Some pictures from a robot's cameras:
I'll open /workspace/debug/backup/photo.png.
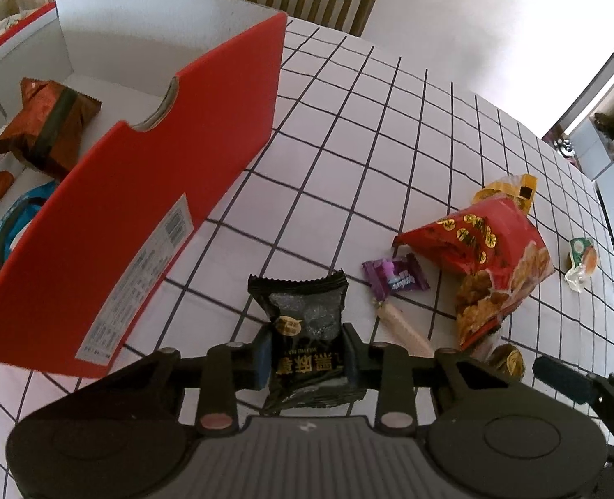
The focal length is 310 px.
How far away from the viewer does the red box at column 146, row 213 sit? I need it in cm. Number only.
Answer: 11.9
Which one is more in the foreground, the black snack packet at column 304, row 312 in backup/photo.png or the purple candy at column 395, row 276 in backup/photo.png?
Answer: black snack packet
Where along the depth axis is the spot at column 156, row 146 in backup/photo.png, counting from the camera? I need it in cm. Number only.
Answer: 10.3
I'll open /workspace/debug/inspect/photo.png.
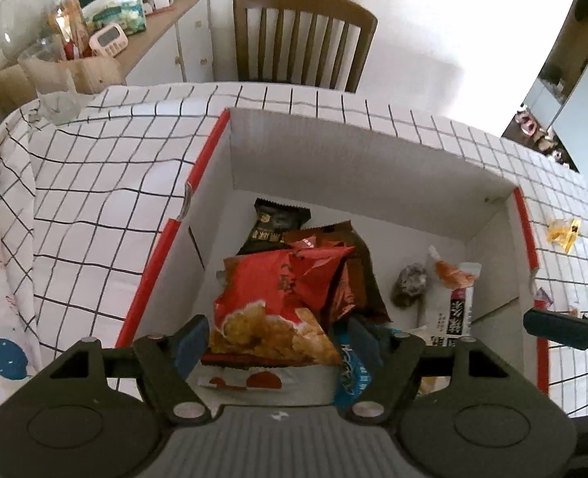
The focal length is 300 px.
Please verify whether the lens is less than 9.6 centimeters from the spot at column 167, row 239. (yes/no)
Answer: No
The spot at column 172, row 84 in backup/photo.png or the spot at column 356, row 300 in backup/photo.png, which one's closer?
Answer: spot at column 172, row 84 in backup/photo.png
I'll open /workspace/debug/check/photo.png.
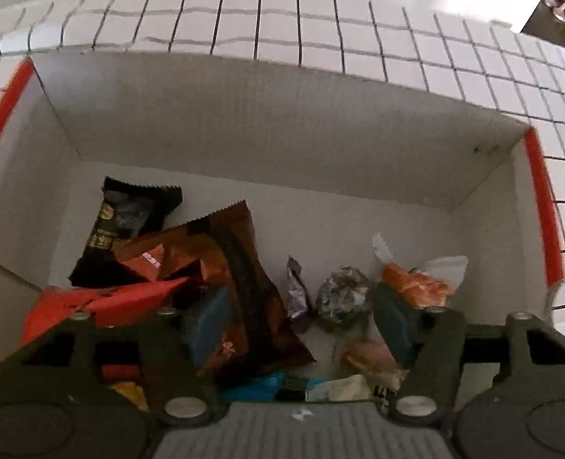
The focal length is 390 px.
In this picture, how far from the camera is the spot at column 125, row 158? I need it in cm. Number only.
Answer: 23.8
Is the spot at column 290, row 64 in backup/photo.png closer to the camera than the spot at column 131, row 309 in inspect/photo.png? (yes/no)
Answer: No
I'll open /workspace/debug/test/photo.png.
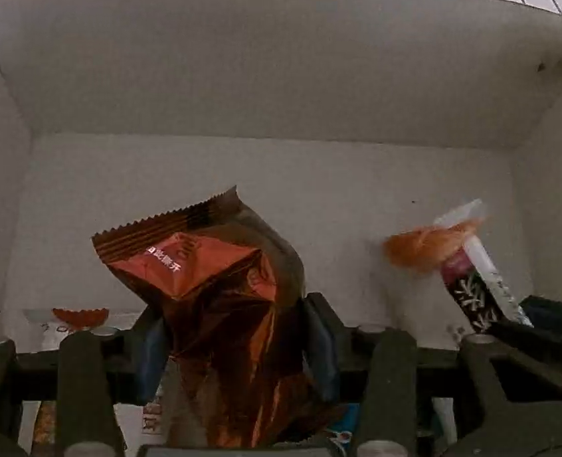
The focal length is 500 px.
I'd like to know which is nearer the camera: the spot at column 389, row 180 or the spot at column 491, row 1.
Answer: spot at column 491, row 1
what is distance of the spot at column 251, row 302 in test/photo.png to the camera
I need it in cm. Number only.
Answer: 13.2
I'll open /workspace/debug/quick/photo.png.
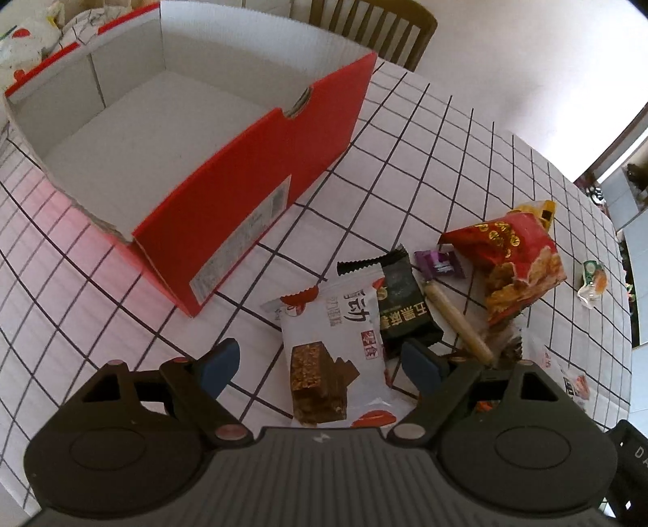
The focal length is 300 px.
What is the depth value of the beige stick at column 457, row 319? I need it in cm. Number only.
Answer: 20.6
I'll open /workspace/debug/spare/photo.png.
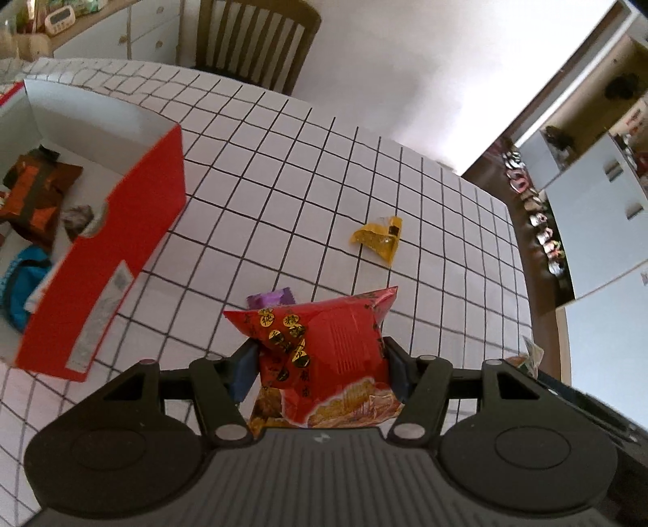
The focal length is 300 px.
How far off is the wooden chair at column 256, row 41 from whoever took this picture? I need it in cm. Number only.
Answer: 76.7
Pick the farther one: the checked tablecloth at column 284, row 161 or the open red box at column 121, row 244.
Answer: checked tablecloth
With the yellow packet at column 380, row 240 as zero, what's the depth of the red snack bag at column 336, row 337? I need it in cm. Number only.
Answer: -18.1
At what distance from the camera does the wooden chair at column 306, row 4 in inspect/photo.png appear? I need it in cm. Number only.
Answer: 71.2
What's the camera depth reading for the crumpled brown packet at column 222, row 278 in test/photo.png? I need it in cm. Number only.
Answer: 13.1
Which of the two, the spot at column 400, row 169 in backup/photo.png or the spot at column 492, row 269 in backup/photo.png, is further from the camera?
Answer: spot at column 400, row 169 in backup/photo.png
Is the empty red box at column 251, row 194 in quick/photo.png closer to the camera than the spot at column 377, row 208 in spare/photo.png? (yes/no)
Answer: Yes
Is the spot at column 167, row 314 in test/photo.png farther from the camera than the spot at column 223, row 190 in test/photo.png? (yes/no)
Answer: No
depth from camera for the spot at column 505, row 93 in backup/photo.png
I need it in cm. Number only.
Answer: 79.0
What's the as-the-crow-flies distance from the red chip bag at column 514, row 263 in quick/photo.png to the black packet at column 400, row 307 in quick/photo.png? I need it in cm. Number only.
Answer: 9.3
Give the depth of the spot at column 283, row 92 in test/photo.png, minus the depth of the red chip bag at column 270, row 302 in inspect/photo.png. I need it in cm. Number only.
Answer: 5.5
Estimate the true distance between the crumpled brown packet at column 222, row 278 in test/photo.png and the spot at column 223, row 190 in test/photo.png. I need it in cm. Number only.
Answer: 10.9
